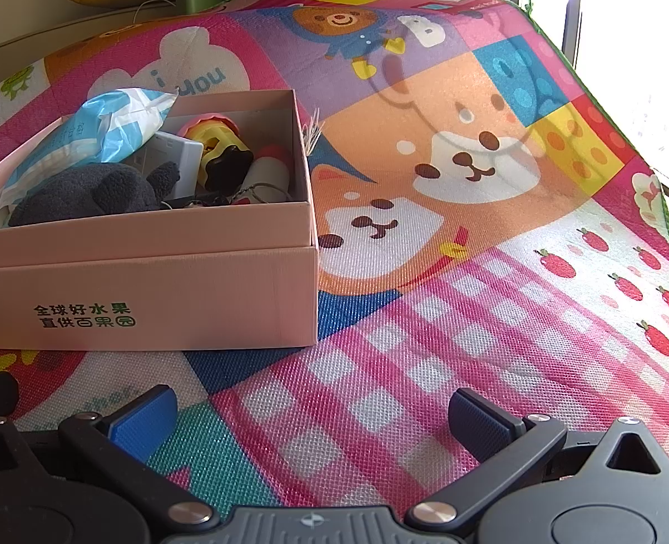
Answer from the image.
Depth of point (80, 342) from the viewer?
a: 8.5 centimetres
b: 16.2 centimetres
b
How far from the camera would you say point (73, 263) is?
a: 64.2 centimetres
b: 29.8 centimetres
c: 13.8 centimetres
c
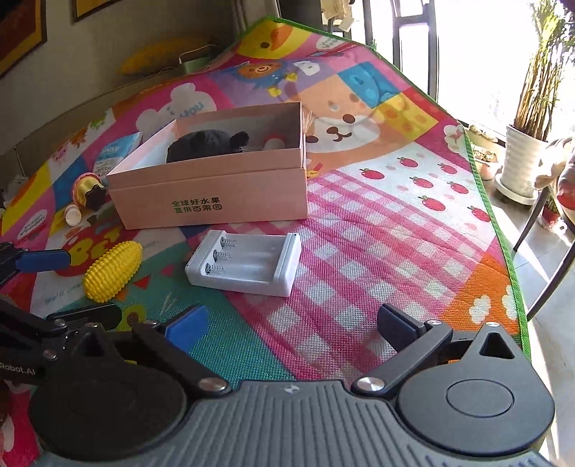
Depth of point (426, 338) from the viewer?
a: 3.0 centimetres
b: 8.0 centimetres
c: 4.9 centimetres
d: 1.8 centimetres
b
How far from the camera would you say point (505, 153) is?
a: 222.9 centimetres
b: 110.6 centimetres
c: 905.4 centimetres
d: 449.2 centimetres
b
